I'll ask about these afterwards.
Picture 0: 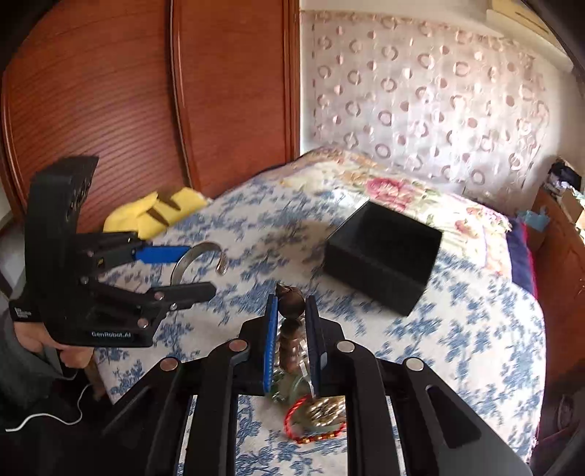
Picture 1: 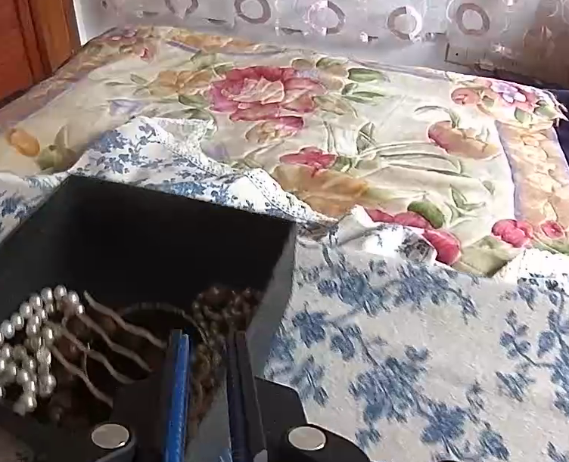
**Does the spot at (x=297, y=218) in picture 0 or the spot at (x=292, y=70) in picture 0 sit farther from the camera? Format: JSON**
{"value": "spot at (x=292, y=70) in picture 0"}

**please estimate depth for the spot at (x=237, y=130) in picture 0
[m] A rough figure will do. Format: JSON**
{"value_m": 0.98}

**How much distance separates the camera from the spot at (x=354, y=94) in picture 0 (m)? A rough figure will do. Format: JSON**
{"value_m": 1.67}

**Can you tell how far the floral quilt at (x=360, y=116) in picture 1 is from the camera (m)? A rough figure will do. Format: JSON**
{"value_m": 1.00}

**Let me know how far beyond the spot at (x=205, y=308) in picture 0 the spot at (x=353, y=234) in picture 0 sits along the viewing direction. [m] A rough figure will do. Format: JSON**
{"value_m": 0.06}

